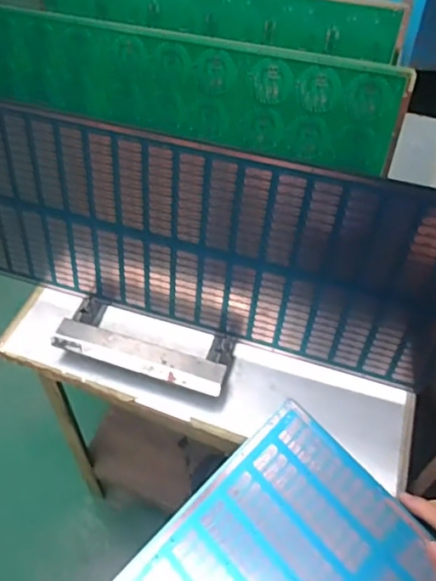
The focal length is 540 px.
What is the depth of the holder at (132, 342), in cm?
62.7
